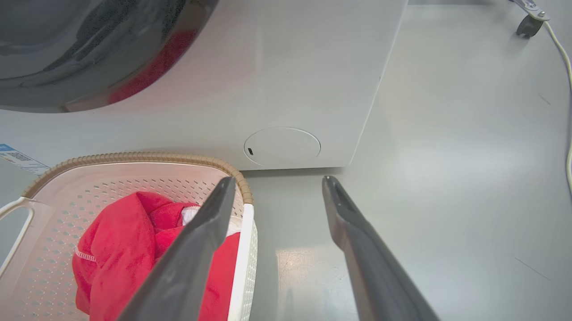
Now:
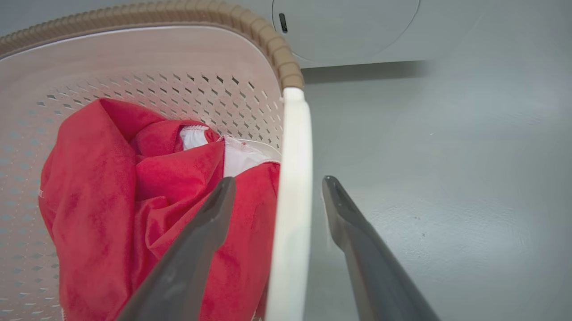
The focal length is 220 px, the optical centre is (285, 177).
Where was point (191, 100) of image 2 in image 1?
[187, 199]
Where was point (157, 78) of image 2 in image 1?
[168, 187]
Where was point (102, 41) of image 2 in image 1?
[138, 168]
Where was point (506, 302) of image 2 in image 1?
out of view
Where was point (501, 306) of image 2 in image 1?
out of view
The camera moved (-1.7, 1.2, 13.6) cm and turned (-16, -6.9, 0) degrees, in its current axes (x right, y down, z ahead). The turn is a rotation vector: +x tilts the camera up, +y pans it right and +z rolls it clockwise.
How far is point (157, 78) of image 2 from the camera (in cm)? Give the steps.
Match in image 1: (168, 187)
Lens distortion: small
Without the rotation = (168, 187) rotated by (16, 6.9, 0) degrees = (198, 126)
Parallax in y = 126 - 78 = 48 px
Pixels from centre = 126 - 177 = -51 px
Depth = (focal length * move down - pixels from centre * move ahead) / parallax = (220 * 1.2 - (-51) * 13.6) / 48 = (264 - (-693.6)) / 48 = 957.6 / 48 = 19.9 cm
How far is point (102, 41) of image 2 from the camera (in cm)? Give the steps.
Match in image 1: (138, 168)
Lens distortion: too large to triangulate
Estimated depth ≈ 16.9 cm
